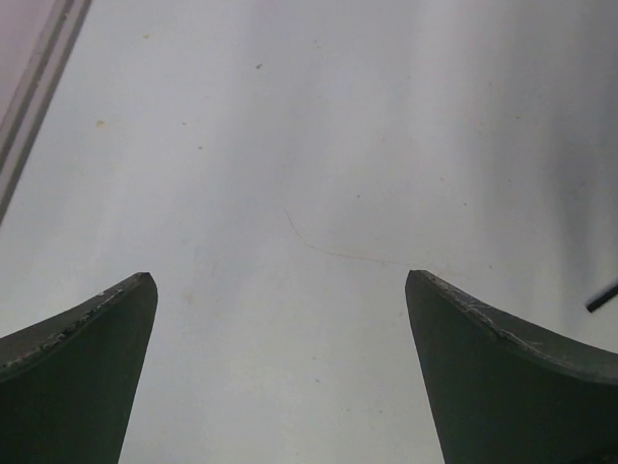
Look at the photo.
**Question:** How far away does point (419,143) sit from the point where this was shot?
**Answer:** 0.392 m, roughly.

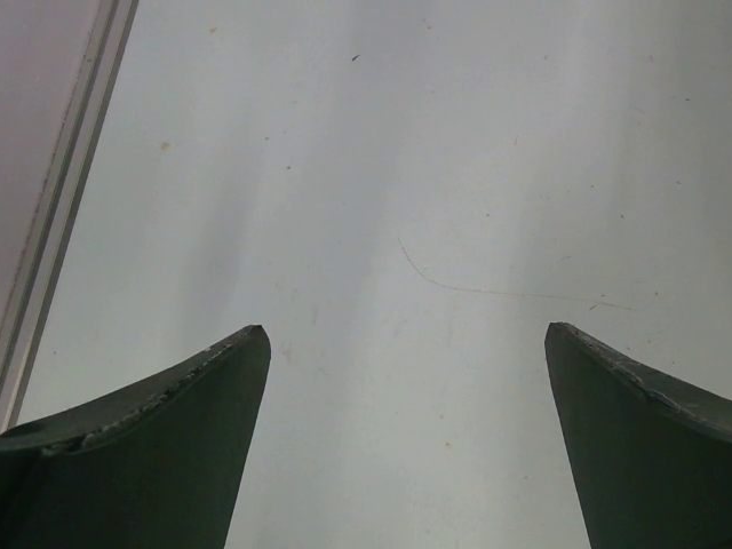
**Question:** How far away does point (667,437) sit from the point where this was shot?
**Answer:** 0.075 m, roughly.

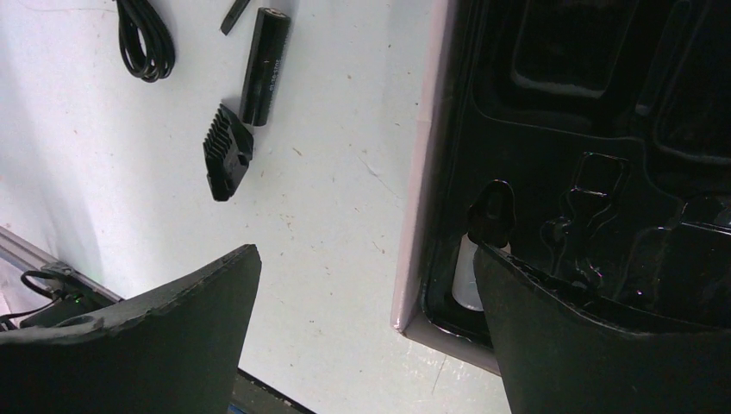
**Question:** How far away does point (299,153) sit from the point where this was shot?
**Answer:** 0.239 m, roughly.

